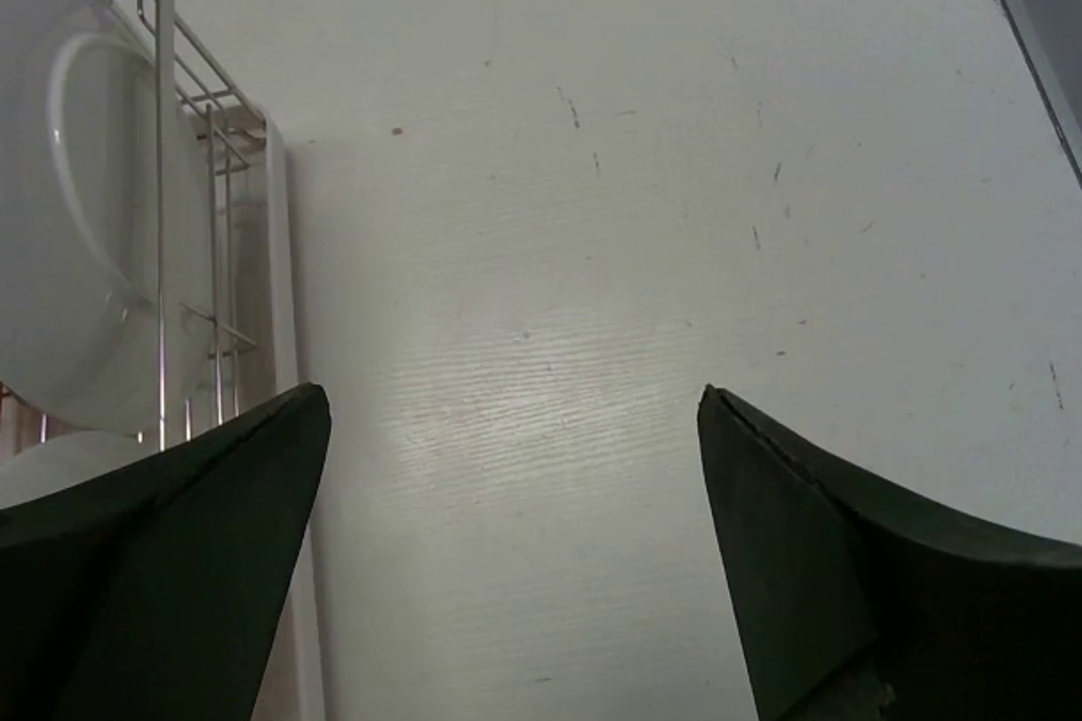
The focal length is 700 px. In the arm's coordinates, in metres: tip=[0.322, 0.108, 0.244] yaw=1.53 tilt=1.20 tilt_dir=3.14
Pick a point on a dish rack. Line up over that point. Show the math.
Dish rack: pixel (250, 365)
Where the gripper would land: (572, 494)
Offset right in the picture ≈ -0.180 m
Offset up in the picture ≈ 0.069 m
Picture right, in the arm's axes = (cos(yaw), sin(yaw)) = (cos(1.53), sin(1.53)) = (0.041, 0.999)
Picture up, in the arm's axes = (-sin(yaw), cos(yaw)) = (-0.999, 0.041)
Move = offset right * picture right + offset up * picture up = -0.180 * (0.041, 0.999) + 0.069 * (-0.999, 0.041) = (-0.076, -0.177) m
New position = tip + move = (0.322, 0.108) + (-0.076, -0.177) = (0.246, -0.069) m
Distance to move = sqrt((-0.076)^2 + (-0.177)^2) = 0.193 m
Lined up before moving (within 0.02 m)? 0.193 >= 0.02, so no
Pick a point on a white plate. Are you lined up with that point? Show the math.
White plate: pixel (64, 184)
Where the gripper would land: (572, 494)
Offset right in the picture ≈ -0.158 m
Offset up in the picture ≈ 0.085 m
Picture right, in the arm's axes = (cos(yaw), sin(yaw)) = (cos(1.53), sin(1.53)) = (0.041, 0.999)
Picture up, in the arm's axes = (-sin(yaw), cos(yaw)) = (-0.999, 0.041)
Move = offset right * picture right + offset up * picture up = -0.158 * (0.041, 0.999) + 0.085 * (-0.999, 0.041) = (-0.091, -0.154) m
New position = tip + move = (0.322, 0.108) + (-0.091, -0.154) = (0.231, -0.046) m
Distance to move = sqrt((-0.091)^2 + (-0.154)^2) = 0.179 m
Lined up (within 0.02 m)? 0.179 >= 0.02, so no
